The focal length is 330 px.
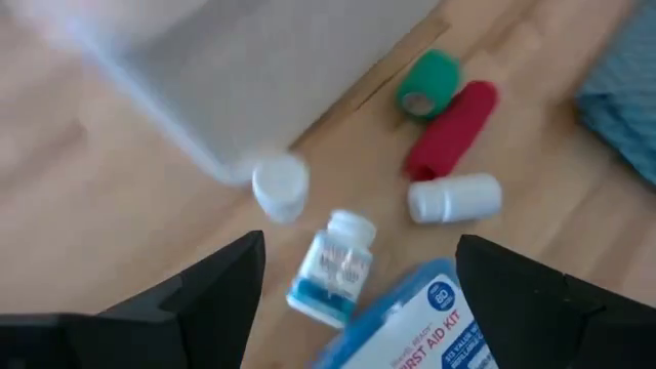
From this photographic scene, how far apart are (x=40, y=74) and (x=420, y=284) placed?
393 millimetres

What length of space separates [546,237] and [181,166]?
348 mm

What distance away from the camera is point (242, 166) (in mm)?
264

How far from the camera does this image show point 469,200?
0.280 metres

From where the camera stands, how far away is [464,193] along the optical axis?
0.921ft

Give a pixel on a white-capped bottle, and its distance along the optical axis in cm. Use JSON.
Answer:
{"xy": [279, 187], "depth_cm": 23.4}

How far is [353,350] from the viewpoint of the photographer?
0.234 metres

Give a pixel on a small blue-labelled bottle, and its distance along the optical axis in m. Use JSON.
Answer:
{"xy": [333, 269], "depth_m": 0.250}

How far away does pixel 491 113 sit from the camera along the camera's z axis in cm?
31.5

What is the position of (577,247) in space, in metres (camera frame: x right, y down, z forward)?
(0.236, 0.057, 0.314)

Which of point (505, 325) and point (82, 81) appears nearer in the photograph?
point (505, 325)

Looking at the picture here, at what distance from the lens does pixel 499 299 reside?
0.082 m

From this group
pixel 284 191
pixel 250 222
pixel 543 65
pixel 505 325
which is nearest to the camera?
pixel 505 325

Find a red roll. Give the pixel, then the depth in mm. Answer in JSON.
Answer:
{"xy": [451, 127], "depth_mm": 304}

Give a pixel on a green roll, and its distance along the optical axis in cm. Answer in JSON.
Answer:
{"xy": [429, 84], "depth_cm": 30.2}

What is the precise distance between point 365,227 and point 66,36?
1.136ft

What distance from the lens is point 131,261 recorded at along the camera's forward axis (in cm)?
27.4

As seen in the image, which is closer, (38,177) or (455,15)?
(38,177)

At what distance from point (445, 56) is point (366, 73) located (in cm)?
7.6

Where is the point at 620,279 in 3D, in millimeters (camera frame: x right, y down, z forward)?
(273, 86, 309)

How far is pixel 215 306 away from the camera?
0.231ft
